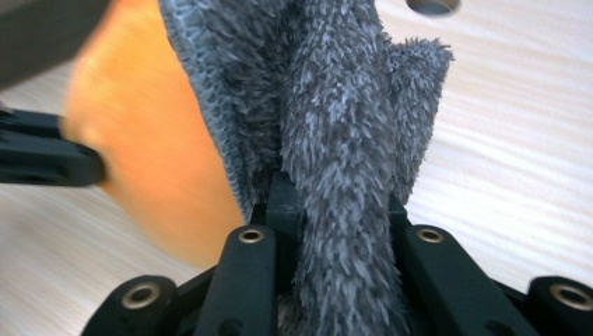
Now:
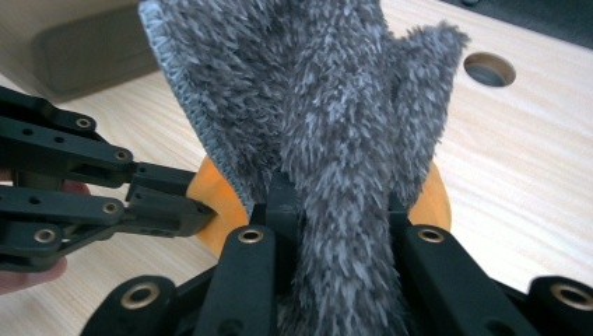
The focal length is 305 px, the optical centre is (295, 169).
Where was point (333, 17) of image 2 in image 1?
moved
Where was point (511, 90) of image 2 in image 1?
[456, 17]
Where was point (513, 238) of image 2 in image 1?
[463, 161]
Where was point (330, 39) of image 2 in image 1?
moved
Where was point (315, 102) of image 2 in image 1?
moved
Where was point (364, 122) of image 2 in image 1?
moved
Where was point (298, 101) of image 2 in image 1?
moved
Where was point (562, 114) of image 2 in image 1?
[511, 32]
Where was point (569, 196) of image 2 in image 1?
[520, 112]
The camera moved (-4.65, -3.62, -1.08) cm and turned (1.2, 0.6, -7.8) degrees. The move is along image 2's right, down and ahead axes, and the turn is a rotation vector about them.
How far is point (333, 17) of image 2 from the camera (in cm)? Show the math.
Match in image 1: it moved, so can't triangulate
Depth ≈ 8.7 cm
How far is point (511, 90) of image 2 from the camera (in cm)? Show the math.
Match in image 1: (456, 17)
Lens distortion: small
With the camera's turn undone = (456, 17) rotated by (-1.2, -0.6, 7.8) degrees = (469, 48)
Parallax in x = 469 − 511 = -42 px
Pixels from centre = 469 − 295 = 174 px
Depth = (focal length × move right − pixels from centre × move ahead) ÷ parallax = (305 × (-4.65) − 174 × (-1.08)) ÷ (-42) = (-1418.25 − (-187.92)) ÷ (-42) = -1230.33 ÷ (-42) = 29.3 cm
